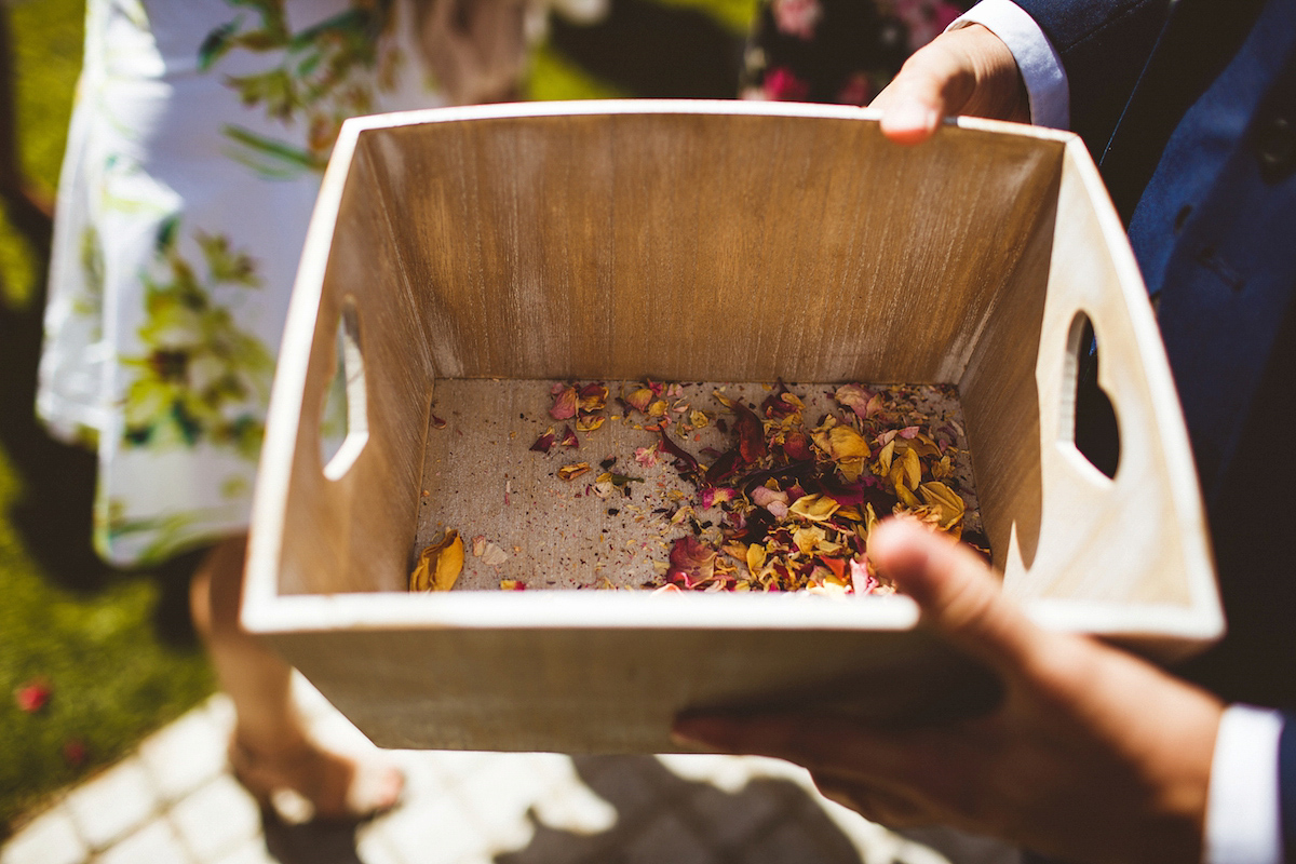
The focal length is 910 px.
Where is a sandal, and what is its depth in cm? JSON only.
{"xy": [316, 784], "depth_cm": 95.3}
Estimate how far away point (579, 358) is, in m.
0.666
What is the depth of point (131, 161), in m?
0.660
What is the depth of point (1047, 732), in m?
0.412
